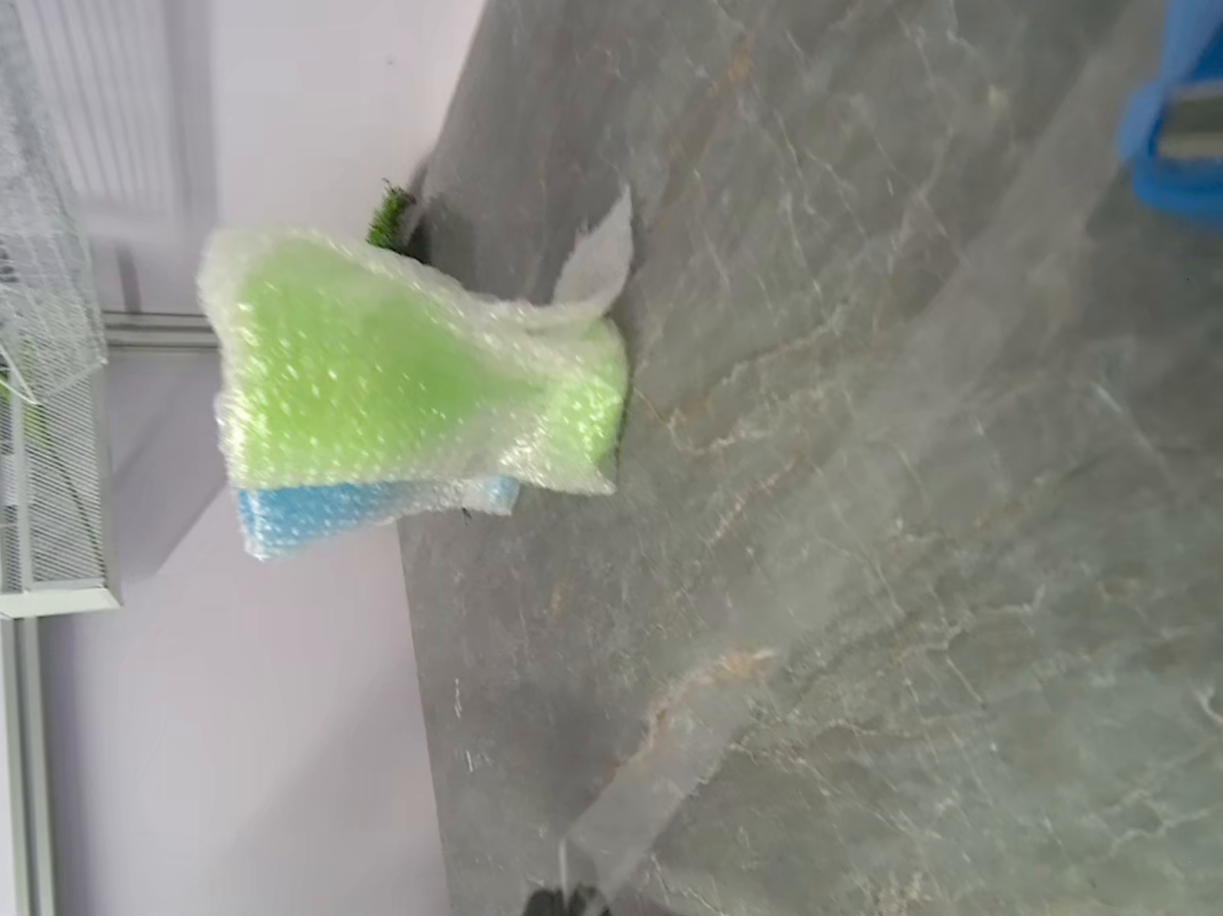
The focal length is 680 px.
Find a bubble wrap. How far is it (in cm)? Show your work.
Position in the image: (388, 376)
Endpoints: (221, 344), (623, 344)
Size in pixels = 623 - 221 = 402 px
Actual size ~ 17.0 cm
Distance from the camera = focal length * actual size / size in pixels = 680 * 17.0 / 402 = 28.8 cm
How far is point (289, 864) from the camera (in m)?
0.744
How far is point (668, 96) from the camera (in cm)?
28.3
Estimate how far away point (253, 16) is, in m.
0.457
